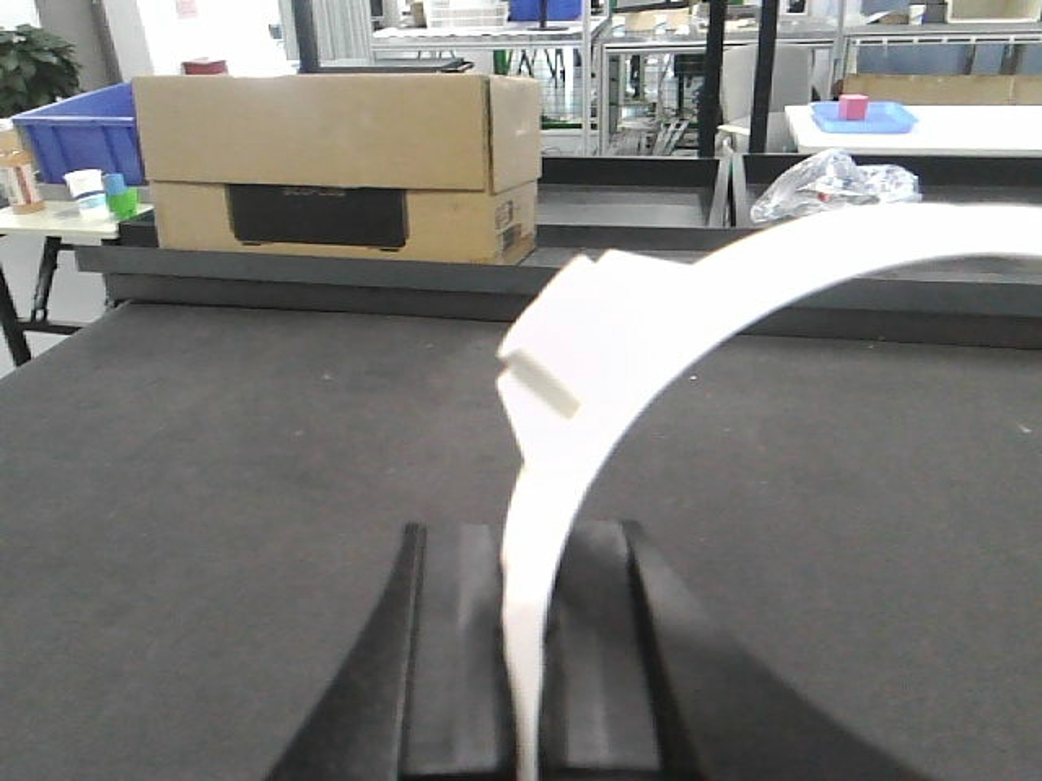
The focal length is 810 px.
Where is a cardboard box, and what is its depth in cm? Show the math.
Position in the image: (411, 166)
Opposite edges: (147, 168), (539, 168)
Size in pixels = 539 - 147 = 392 px
Actual size ~ 50.2 cm
Depth = focal length * actual size / size in pixels = 810 * 50.2 / 392 = 103.7 cm
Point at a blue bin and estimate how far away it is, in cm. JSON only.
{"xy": [85, 130], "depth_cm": 161.9}
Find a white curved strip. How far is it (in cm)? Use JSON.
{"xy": [624, 321], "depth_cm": 10.1}
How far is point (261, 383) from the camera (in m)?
0.892
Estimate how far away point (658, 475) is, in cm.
70.1
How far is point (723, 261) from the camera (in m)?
0.101
